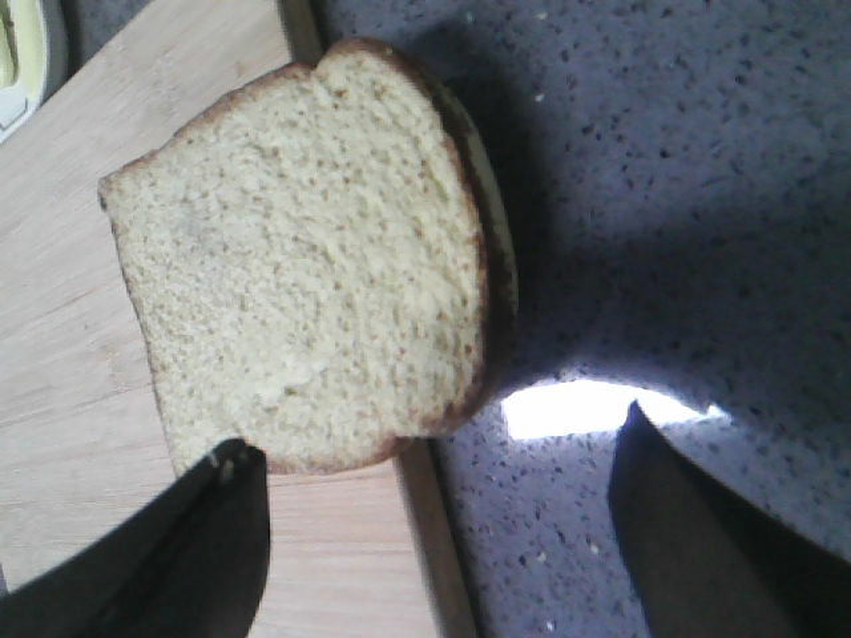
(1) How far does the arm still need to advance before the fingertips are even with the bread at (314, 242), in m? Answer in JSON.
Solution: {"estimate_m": 0.073}
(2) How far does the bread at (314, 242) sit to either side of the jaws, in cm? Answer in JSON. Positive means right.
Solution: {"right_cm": -3.2}
